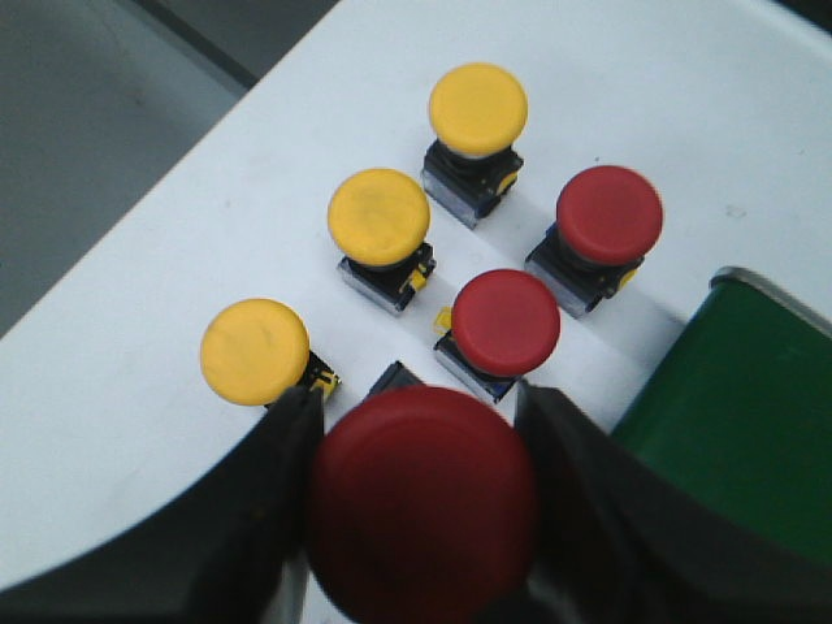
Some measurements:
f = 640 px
Kindly provide the distance between the red button at x=423, y=499 and the yellow button at x=255, y=343. Tell me briefly.
=> Straight line: 138 mm.
Which object, the red button at x=423, y=499 or the yellow button at x=255, y=343, has more distance to the camera? Tell me briefly.
=> The yellow button is farther.
Is the breadth of the yellow button at x=255, y=343 smaller than 18 mm?
=> No.
